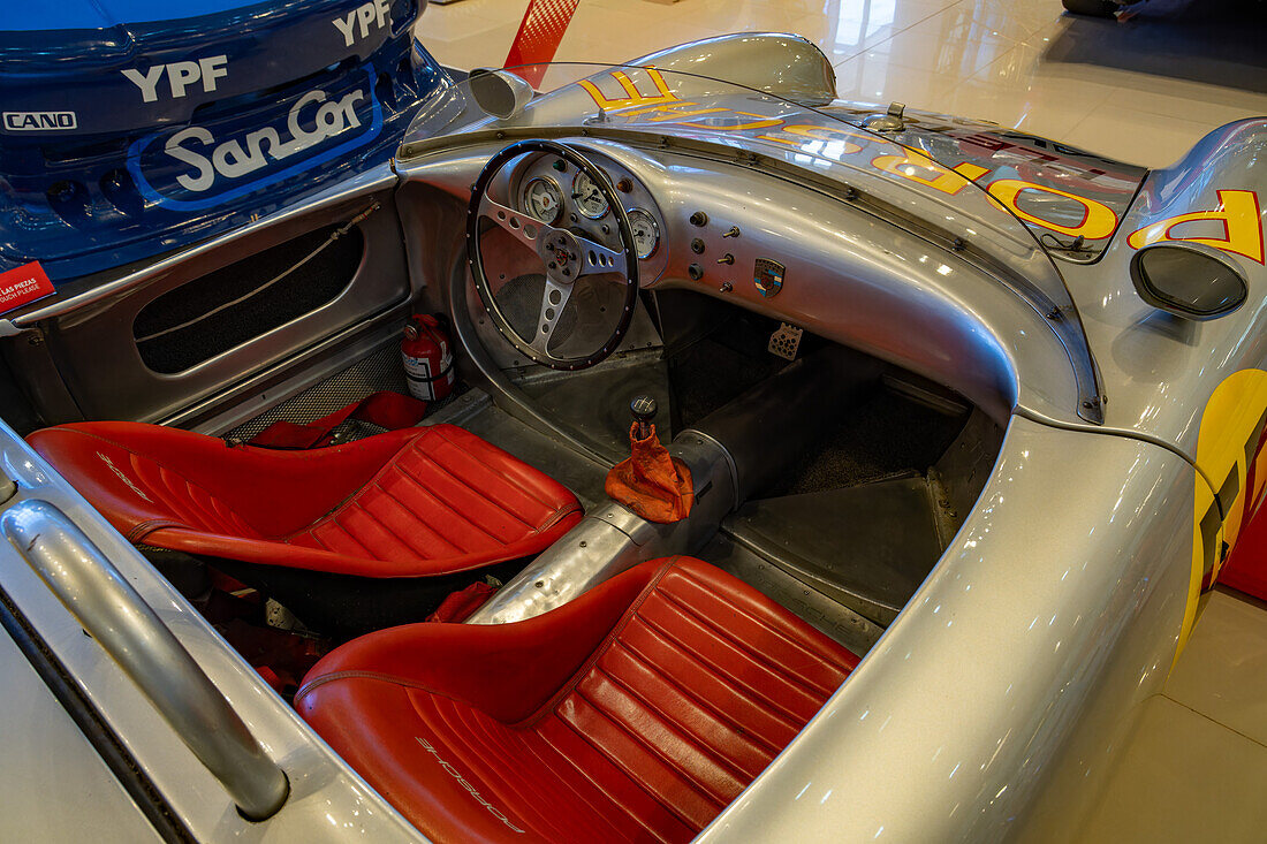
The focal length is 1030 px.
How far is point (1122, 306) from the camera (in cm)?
125.1
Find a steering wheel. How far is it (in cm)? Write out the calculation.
Pixel: (553, 255)
Endpoints: (511, 143), (593, 364)
Size in the image = √((593 - 511)² + (364 - 143)²) = 236 px
True size ≈ 36.4 cm
Distance = focal length × true size / size in the image = 1030 × 36.4 / 236 = 158.9 cm
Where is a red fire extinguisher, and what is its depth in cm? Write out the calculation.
Pixel: (427, 357)
Endpoints: (423, 313), (432, 401)
Size in the image = √((432 - 423)² + (401 - 313)²) = 88 px
True size ≈ 17.5 cm
Distance = focal length × true size / size in the image = 1030 × 17.5 / 88 = 204.8 cm
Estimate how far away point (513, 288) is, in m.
1.852
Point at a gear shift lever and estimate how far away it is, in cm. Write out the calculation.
Pixel: (650, 471)
Endpoints: (634, 398), (664, 524)
Size in the image = √((664 - 634)² + (524 - 398)²) = 130 px
True size ≈ 20.2 cm
Distance = focal length × true size / size in the image = 1030 × 20.2 / 130 = 160.0 cm
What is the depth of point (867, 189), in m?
1.433
